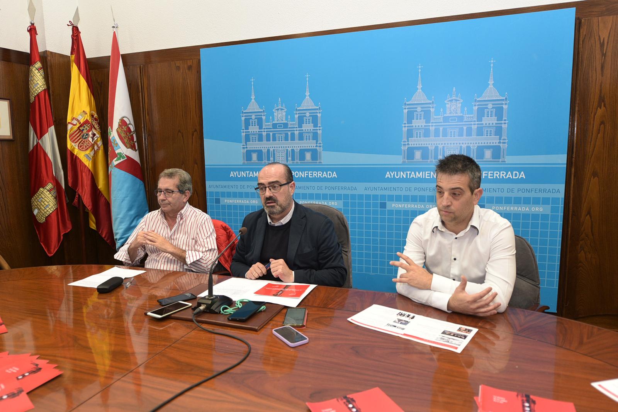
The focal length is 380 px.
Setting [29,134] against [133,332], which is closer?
[133,332]

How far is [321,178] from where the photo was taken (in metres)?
3.25

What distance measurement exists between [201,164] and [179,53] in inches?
40.8

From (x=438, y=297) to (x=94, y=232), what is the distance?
367 cm

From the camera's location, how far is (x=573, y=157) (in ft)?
8.73

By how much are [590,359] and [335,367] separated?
0.69m

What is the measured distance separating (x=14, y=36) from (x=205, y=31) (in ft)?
5.57

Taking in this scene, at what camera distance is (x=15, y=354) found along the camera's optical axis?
113 cm

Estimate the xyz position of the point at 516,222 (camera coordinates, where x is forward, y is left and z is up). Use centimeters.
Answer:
(281, -152, -12)

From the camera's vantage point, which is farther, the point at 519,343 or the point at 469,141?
the point at 469,141

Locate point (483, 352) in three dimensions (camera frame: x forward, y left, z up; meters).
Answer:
(1.08, -0.49, -0.41)

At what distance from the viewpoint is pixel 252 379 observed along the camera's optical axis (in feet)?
3.22

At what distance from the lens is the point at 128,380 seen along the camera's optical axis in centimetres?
99

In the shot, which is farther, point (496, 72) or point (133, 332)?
point (496, 72)

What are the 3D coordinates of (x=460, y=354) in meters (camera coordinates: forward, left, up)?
(1.08, -0.43, -0.42)

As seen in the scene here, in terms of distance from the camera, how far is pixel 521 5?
271 cm

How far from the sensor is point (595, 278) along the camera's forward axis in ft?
8.82

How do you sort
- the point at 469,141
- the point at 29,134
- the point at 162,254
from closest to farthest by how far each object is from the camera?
the point at 162,254 → the point at 469,141 → the point at 29,134

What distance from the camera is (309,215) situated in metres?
2.15

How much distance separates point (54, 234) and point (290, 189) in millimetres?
2553

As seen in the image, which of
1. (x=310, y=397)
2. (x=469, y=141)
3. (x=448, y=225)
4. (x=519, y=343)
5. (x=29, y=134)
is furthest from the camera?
(x=29, y=134)

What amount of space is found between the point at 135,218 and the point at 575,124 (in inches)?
143

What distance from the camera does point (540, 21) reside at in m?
2.59
